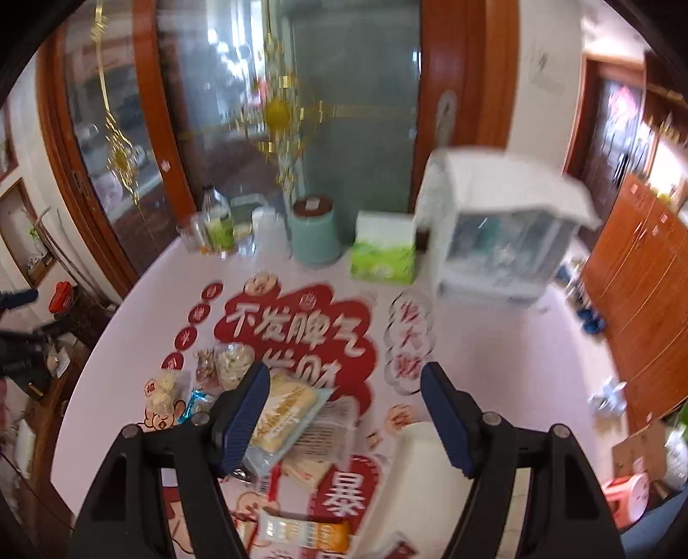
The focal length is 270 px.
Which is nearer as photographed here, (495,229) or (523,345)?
(495,229)

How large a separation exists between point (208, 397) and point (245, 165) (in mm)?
513

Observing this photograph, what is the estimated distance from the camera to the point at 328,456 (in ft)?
0.915

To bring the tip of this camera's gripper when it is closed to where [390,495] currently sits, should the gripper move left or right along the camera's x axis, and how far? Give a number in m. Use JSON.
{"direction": "right", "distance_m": 0.062}

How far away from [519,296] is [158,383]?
0.684 m

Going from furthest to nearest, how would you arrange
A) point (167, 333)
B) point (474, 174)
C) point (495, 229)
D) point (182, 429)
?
point (167, 333) > point (495, 229) > point (474, 174) > point (182, 429)

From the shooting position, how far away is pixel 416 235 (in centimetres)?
55.0

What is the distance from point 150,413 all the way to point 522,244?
0.733 meters

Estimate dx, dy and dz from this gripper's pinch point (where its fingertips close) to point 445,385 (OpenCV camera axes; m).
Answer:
(0.039, -0.001, -0.034)

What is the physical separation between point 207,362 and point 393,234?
432 millimetres

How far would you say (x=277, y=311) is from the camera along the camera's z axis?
1.666 feet

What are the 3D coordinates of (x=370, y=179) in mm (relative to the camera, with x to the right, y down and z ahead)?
(56, -260, 544)

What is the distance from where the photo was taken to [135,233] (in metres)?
1.122

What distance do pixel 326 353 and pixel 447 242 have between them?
273 mm

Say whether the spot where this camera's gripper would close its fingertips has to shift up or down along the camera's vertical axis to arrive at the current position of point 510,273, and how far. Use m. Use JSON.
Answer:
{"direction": "up", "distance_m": 0.076}

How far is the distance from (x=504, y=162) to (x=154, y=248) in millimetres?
1737

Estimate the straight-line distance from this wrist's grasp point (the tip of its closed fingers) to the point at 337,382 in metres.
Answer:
0.295

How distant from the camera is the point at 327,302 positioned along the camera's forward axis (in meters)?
0.519

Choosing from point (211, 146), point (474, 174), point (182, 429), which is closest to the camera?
point (182, 429)

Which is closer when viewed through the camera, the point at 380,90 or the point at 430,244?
the point at 380,90

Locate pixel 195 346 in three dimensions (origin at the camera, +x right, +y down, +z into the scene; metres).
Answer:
(-0.294, 0.100, 0.454)

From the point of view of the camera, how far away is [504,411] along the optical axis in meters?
0.348

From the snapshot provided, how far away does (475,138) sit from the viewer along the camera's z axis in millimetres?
401

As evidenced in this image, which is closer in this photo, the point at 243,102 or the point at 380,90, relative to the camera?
the point at 380,90

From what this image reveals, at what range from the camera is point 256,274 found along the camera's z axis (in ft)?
1.908

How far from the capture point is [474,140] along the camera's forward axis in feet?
1.329

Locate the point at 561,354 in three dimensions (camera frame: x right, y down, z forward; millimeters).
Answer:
(452, 121, 399)
